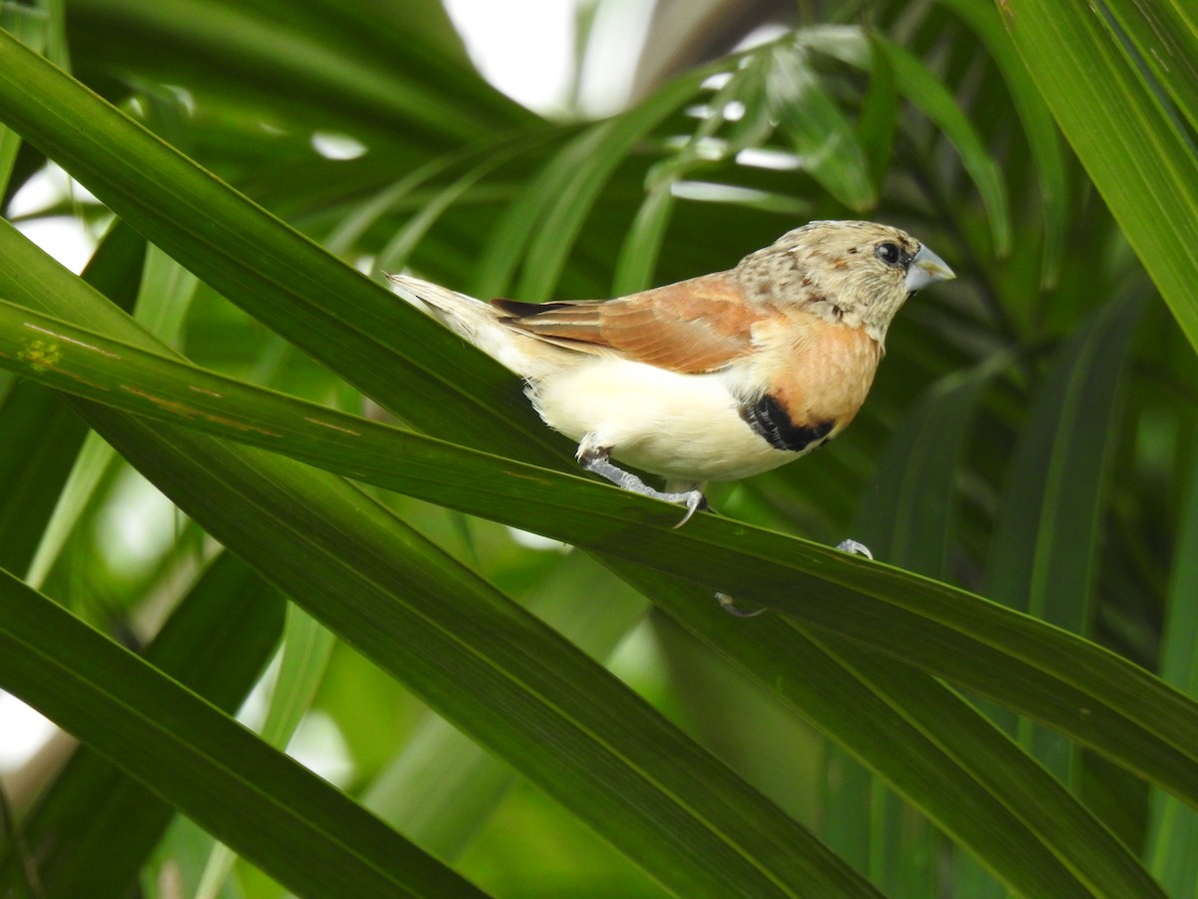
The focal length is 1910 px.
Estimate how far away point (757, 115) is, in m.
0.370
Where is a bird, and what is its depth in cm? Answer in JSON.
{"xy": [705, 355], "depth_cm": 36.9}
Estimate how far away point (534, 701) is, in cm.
28.4
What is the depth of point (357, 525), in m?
0.277
